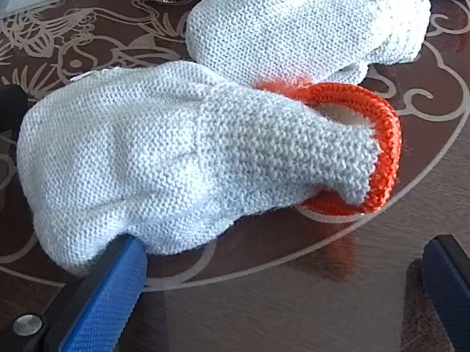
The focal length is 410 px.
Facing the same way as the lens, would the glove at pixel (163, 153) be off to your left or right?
left

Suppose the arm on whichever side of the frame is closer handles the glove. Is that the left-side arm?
yes

